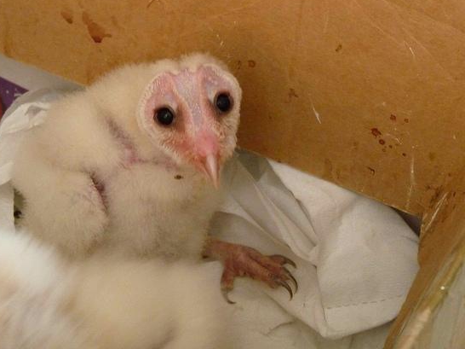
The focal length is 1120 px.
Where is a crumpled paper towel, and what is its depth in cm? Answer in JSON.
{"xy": [319, 246], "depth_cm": 56.7}
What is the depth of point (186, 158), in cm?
51.1
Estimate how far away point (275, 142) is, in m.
0.55
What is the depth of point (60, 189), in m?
0.52
